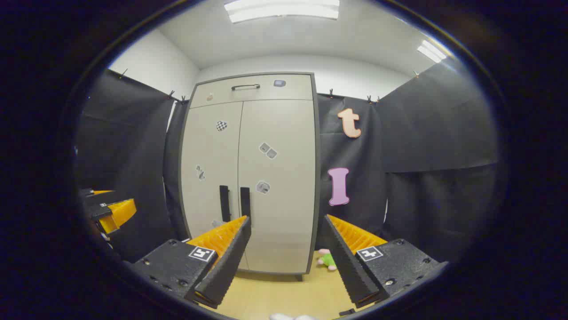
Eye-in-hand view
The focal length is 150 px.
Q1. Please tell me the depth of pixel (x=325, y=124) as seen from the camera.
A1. 1.056 m.

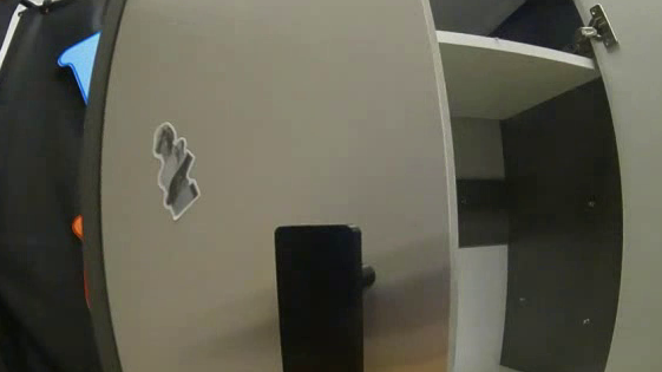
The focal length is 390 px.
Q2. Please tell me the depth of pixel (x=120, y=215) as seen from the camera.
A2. 0.188 m.

